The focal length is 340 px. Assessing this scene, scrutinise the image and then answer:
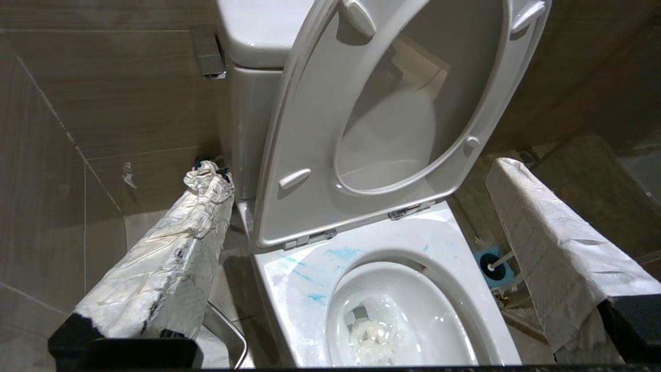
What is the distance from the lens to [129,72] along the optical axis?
55.8 centimetres

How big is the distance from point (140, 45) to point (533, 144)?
1.503 m

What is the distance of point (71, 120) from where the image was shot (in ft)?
1.957

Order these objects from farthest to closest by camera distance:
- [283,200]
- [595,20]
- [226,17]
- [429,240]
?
1. [595,20]
2. [429,240]
3. [283,200]
4. [226,17]

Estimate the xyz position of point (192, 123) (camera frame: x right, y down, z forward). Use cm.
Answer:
(-29.3, -14.5, 71.1)

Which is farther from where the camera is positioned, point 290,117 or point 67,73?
point 67,73

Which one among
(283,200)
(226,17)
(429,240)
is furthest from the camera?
(429,240)

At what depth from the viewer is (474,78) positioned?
437mm

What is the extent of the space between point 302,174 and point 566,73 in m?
1.043

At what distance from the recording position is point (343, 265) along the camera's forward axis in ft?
1.810

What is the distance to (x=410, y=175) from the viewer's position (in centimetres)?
53.9

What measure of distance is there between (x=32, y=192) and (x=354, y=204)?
451 millimetres

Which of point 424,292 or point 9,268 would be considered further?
point 424,292

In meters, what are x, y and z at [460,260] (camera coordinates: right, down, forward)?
(0.239, 0.127, 0.619)

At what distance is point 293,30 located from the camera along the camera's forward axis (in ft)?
1.017

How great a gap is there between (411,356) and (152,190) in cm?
73.3

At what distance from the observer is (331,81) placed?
1.061 ft

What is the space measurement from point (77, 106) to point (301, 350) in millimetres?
558

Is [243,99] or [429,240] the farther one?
[429,240]

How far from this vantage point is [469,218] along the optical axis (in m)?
1.166

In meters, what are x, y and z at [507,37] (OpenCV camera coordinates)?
(0.199, -0.175, 0.375)

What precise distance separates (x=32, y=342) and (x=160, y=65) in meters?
0.435

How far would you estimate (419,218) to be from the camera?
637 mm
